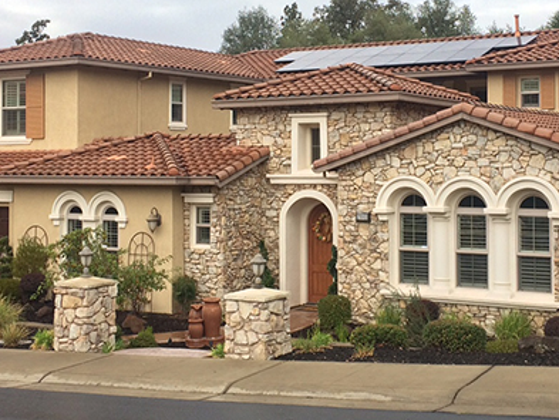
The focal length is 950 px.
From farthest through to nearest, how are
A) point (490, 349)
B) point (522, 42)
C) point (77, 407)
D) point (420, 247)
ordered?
point (522, 42) > point (420, 247) > point (490, 349) > point (77, 407)

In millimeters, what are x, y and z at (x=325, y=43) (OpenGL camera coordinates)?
(2869, 10498, -59367)

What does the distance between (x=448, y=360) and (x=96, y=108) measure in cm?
1426

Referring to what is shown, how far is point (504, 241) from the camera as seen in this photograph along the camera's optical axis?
57.1 feet

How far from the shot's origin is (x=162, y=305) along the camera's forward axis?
2100cm

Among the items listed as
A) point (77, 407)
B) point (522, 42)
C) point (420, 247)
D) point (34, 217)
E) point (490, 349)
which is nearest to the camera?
point (77, 407)

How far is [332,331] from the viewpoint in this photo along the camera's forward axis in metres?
18.4

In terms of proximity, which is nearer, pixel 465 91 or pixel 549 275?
pixel 549 275

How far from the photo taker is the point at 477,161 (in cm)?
1749

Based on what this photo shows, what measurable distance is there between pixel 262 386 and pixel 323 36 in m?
49.2

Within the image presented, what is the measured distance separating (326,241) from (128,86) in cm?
792

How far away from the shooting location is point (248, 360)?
15.0m

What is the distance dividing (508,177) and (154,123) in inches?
507

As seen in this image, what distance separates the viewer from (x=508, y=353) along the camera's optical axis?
48.3 ft

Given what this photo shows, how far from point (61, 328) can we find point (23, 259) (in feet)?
20.8

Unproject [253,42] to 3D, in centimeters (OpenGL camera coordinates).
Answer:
(-206, 1343, -7550)

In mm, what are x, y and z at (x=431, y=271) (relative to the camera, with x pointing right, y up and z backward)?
(2907, -1162, -18188)

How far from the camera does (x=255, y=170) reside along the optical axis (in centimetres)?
2159

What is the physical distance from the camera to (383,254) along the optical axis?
736 inches

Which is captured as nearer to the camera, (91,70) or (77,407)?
(77,407)

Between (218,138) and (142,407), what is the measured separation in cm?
1162

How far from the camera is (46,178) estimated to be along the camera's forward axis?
22185 millimetres

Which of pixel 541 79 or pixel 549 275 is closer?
pixel 549 275
